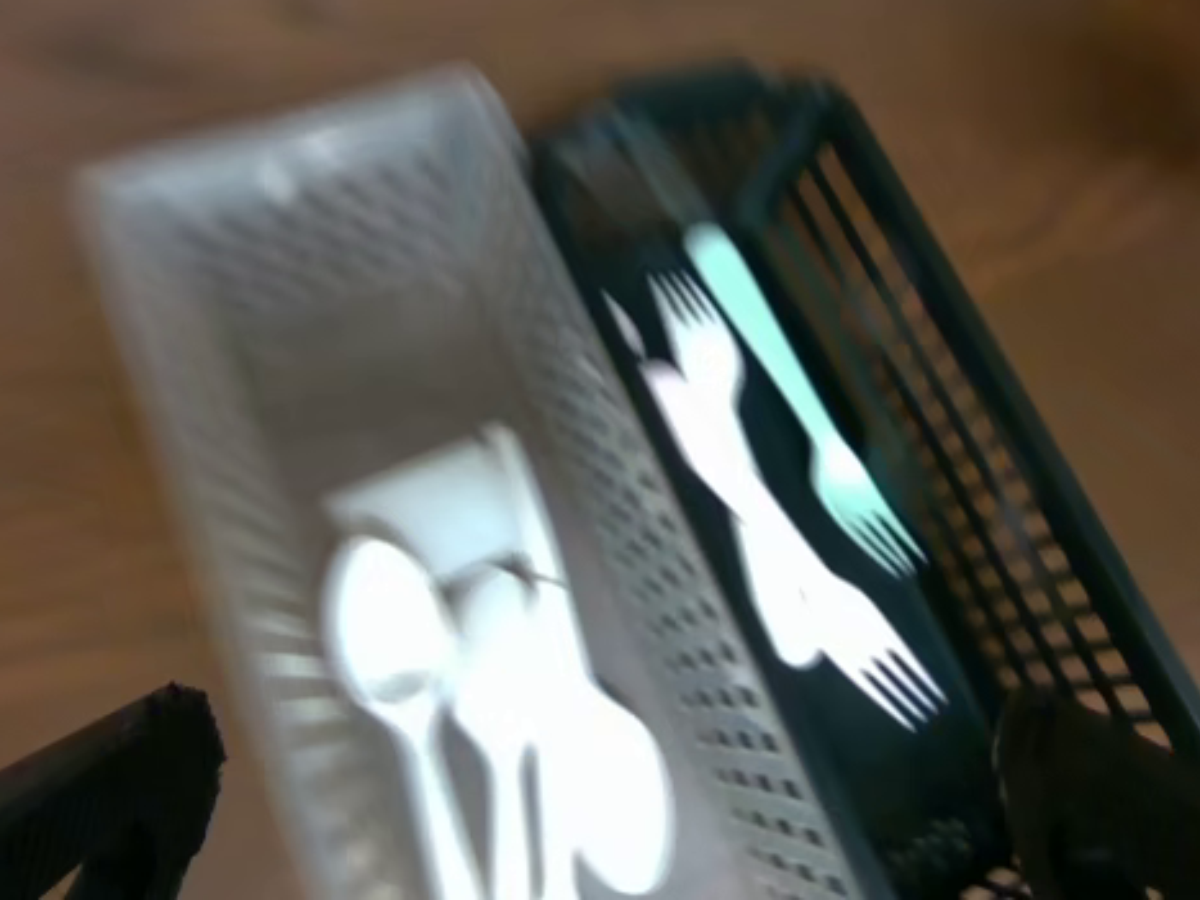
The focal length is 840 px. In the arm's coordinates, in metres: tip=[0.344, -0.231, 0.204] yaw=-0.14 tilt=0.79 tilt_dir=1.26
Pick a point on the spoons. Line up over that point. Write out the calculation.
Spoons: at (497, 675)
Where the gripper would land: (491, 721)
Error right in the picture ≈ 0.001 m
Error up in the picture ≈ 0.016 m
Picture right, in the arm's axes = (cos(yaw), sin(yaw)) = (cos(-0.14), sin(-0.14)) = (0.990, -0.140)
Picture up, in the arm's axes = (-sin(yaw), cos(yaw)) = (0.140, 0.990)
Move = error right · picture right + error up · picture up = 0.001 · (0.990, -0.140) + 0.016 · (0.140, 0.990) = (0.003, 0.016) m
New position = tip + move = (0.344, -0.231) + (0.003, 0.016) = (0.347, -0.215) m
Distance to move = √(0.003² + 0.016²) = 0.016 m
Already lined up (within 0.02 m)? 0.016 < 0.02, so yes
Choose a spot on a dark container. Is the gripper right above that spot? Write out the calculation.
Dark container: at (980, 489)
Where the gripper would land: (491, 721)
Error right in the picture ≈ 0.162 m
Error up in the picture ≈ 0.077 m
Picture right, in the arm's axes = (cos(yaw), sin(yaw)) = (cos(-0.14), sin(-0.14)) = (0.990, -0.140)
Picture up, in the arm's axes = (-sin(yaw), cos(yaw)) = (0.140, 0.990)
Move = error right · picture right + error up · picture up = 0.162 · (0.990, -0.140) + 0.077 · (0.140, 0.990) = (0.171, 0.054) m
New position = tip + move = (0.344, -0.231) + (0.171, 0.054) = (0.515, -0.177) m
Distance to move = √(0.171² + 0.054²) = 0.179 m
Lined up (within 0.02 m)? 0.179 ≥ 0.02, so no
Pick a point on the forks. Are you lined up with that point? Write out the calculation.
Forks: at (802, 554)
Where the gripper would land: (491, 721)
Error right in the picture ≈ 0.113 m
Error up in the picture ≈ 0.060 m
Picture right, in the arm's axes = (cos(yaw), sin(yaw)) = (cos(-0.14), sin(-0.14)) = (0.990, -0.140)
Picture up, in the arm's axes = (-sin(yaw), cos(yaw)) = (0.140, 0.990)
Move = error right · picture right + error up · picture up = 0.113 · (0.990, -0.140) + 0.060 · (0.140, 0.990) = (0.120, 0.044) m
New position = tip + move = (0.344, -0.231) + (0.120, 0.044) = (0.464, -0.187) m
Distance to move = √(0.120² + 0.044²) = 0.128 m
Lined up (within 0.02 m)? 0.128 ≥ 0.02, so no
